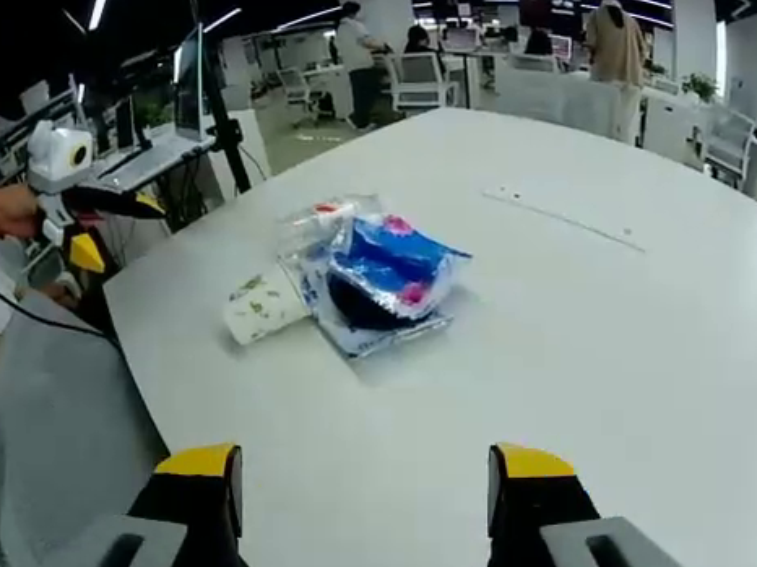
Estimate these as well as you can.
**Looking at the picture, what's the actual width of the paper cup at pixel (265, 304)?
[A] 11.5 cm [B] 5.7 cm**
B

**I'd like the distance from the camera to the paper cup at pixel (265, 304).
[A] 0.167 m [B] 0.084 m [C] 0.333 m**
C

